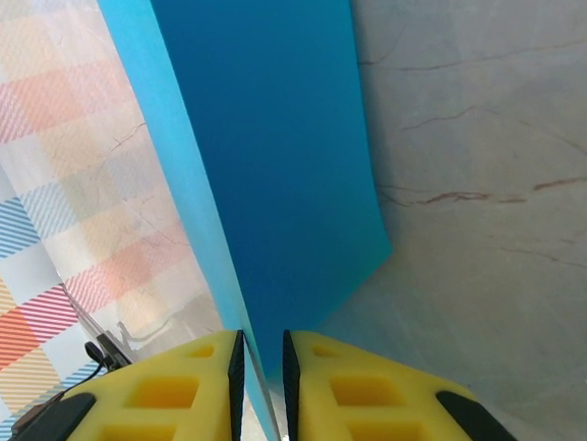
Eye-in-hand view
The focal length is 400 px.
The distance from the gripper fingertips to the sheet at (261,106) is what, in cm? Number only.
5.8
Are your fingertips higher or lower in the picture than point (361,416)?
higher
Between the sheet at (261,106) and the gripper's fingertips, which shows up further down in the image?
the gripper's fingertips
